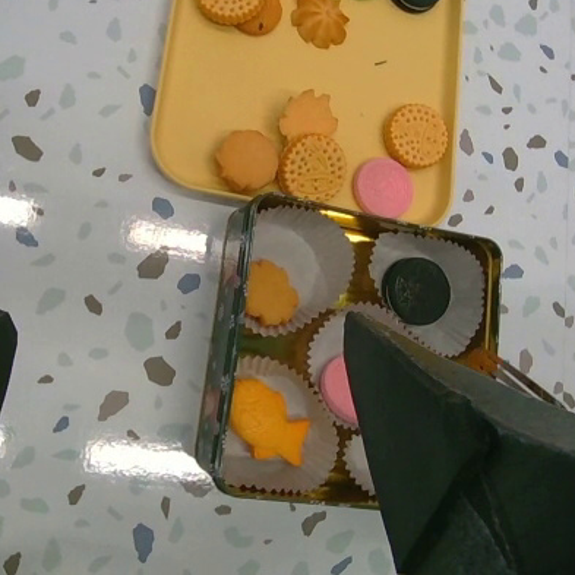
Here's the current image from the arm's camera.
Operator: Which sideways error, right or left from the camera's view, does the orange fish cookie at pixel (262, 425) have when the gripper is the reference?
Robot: right
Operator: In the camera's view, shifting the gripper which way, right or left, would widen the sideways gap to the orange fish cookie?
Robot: left
